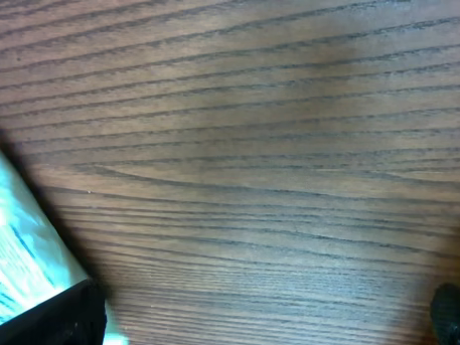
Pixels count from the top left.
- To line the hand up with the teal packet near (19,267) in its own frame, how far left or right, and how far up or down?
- 13.1 centimeters left, 3.8 centimeters down
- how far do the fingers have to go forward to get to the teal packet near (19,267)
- 5.9 centimeters
